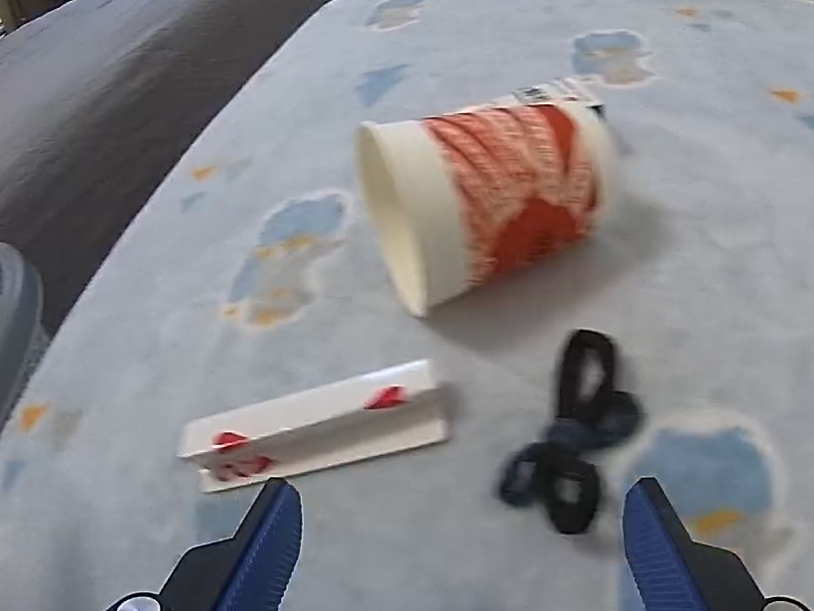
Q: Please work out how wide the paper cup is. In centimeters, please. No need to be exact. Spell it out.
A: Six centimetres.
